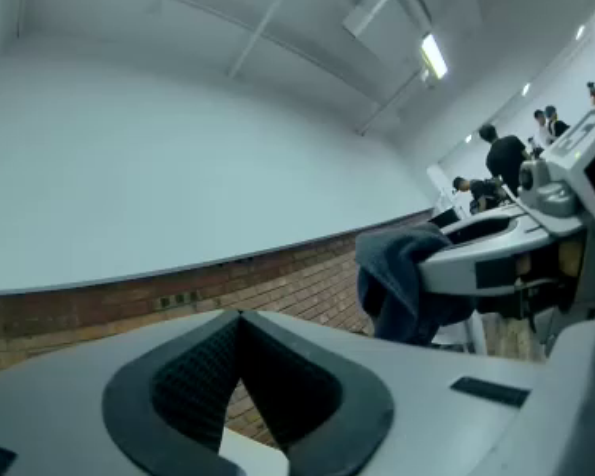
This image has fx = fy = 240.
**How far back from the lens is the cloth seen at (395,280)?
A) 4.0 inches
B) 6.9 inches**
B) 6.9 inches

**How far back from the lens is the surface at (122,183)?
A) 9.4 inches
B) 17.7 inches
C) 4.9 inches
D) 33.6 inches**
D) 33.6 inches

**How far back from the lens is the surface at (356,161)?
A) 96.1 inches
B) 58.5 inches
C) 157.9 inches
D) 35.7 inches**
A) 96.1 inches

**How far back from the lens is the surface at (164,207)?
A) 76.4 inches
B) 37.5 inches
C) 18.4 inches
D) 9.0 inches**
B) 37.5 inches

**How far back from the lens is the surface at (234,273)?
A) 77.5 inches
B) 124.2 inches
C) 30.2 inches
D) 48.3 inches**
D) 48.3 inches

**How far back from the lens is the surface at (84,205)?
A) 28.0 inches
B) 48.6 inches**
A) 28.0 inches

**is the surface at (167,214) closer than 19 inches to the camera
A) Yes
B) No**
B) No

